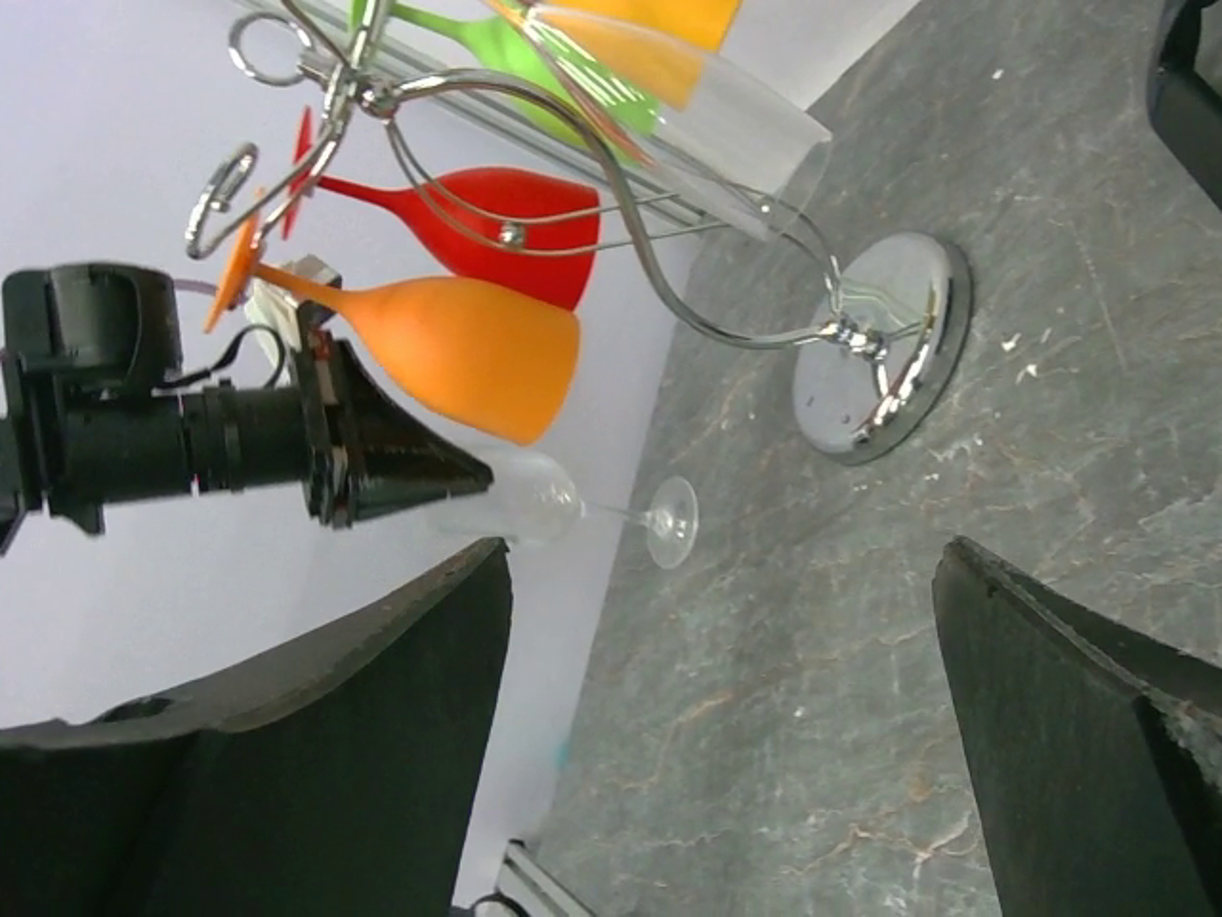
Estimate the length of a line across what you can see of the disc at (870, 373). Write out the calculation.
Real size ≈ 13.8 cm
Edge pixels: (825, 454), (942, 244)
Size in pixels = sqrt((942 - 825)^2 + (454 - 244)^2) = 240 px
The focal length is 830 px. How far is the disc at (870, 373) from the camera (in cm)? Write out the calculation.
Distance from the camera = focal length * real size / size in pixels = 830 * 13.8 / 240 = 47.7 cm
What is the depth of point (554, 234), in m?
0.461
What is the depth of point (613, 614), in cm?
76.7
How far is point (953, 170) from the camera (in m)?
0.510
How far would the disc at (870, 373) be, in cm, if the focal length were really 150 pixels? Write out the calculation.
Distance from the camera = focal length * real size / size in pixels = 150 * 13.8 / 240 = 8.6 cm
